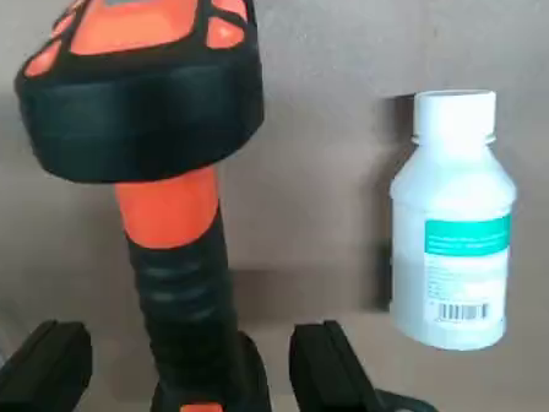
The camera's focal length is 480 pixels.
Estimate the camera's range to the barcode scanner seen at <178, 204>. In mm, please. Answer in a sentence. The barcode scanner seen at <178, 204> is at a depth of 133 mm.
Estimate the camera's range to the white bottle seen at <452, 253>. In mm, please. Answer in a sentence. The white bottle seen at <452, 253> is at a depth of 177 mm.
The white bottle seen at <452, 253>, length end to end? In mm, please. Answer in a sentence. The span of the white bottle seen at <452, 253> along its longest direction is 100 mm.
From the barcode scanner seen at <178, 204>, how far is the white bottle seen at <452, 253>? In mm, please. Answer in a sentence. The segment joining the barcode scanner seen at <178, 204> and the white bottle seen at <452, 253> has a length of 110 mm.
